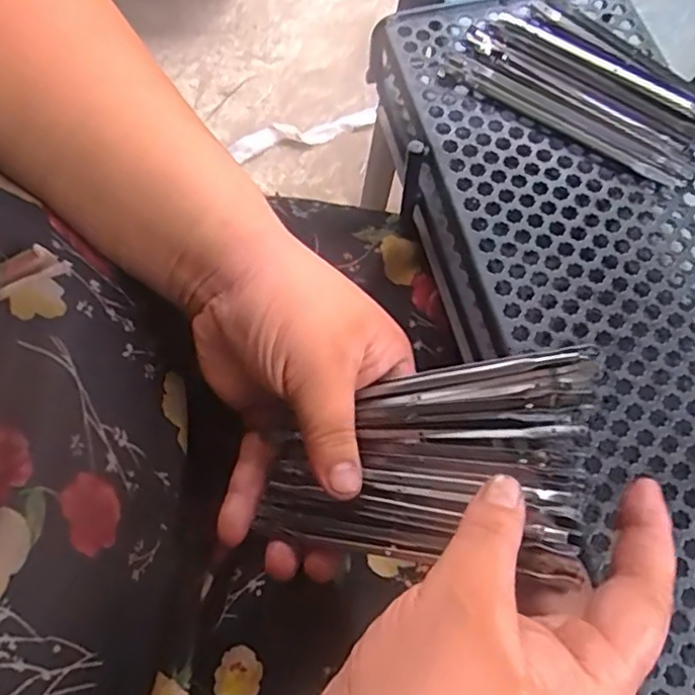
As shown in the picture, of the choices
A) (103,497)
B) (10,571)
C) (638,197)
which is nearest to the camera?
(10,571)

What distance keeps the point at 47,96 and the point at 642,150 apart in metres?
0.277

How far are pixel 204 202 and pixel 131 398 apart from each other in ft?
0.305

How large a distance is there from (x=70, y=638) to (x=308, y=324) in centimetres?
14.6

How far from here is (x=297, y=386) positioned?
26.1 centimetres

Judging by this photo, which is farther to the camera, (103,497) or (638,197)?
(638,197)

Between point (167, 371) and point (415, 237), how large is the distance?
6.52 inches

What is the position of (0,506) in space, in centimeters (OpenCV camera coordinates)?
(-12.3, 5.7, 23.8)

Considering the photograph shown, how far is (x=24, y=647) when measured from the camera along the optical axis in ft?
0.750

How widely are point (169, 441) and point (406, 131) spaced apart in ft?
0.733

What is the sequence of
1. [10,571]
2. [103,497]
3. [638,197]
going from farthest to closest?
[638,197] → [103,497] → [10,571]

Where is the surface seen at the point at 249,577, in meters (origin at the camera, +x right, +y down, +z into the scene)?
(-0.048, 0.114, 0.322)

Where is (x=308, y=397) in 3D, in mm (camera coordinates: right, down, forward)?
(-15, 20, 260)

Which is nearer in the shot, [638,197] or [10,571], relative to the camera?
[10,571]

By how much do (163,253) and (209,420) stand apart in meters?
0.089

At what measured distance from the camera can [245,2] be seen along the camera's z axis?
1101 mm

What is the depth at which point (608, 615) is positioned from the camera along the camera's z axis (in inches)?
7.83

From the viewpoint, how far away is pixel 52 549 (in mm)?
245

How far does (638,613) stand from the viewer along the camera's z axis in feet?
0.648

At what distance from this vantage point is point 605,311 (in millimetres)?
300

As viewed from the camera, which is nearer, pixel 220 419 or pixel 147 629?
pixel 147 629

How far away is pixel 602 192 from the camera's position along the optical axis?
12.77 inches

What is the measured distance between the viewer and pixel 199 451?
13.09 inches
